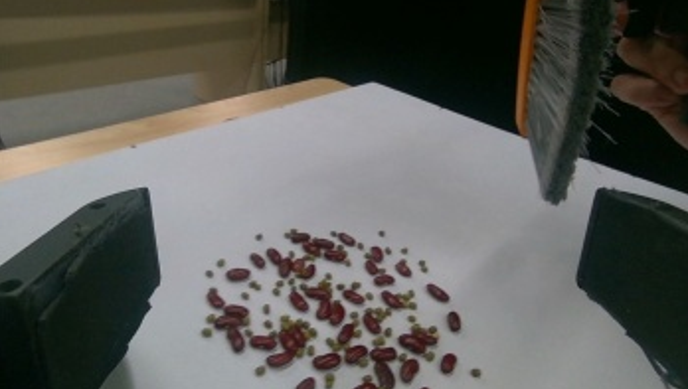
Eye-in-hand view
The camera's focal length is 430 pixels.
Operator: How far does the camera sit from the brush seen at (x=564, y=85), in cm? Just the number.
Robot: 24.5
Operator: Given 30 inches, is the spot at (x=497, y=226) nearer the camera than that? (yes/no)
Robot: Yes
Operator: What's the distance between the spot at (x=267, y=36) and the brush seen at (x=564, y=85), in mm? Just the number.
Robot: 1707
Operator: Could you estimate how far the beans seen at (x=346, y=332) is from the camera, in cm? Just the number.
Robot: 25.6
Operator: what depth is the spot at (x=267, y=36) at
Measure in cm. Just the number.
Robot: 178.0
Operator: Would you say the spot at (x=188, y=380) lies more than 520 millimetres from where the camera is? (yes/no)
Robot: No
